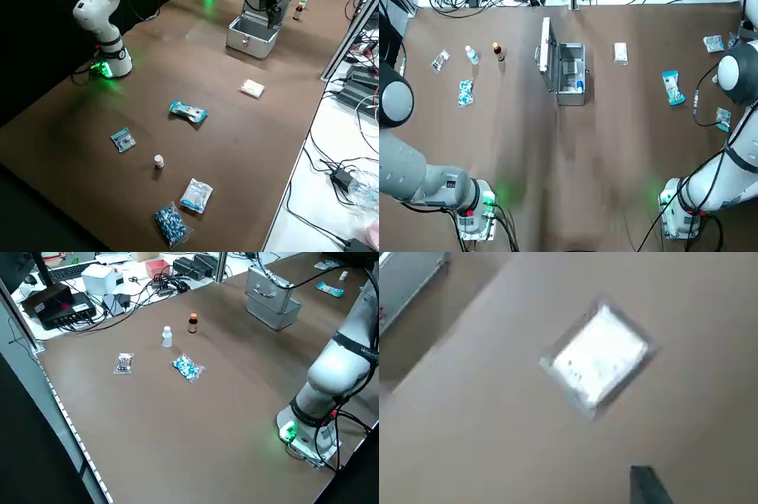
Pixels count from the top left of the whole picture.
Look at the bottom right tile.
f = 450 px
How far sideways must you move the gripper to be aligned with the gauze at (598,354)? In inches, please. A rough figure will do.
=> Right: 4 inches.
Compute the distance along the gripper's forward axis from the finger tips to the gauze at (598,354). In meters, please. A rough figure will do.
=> 0.38 meters.
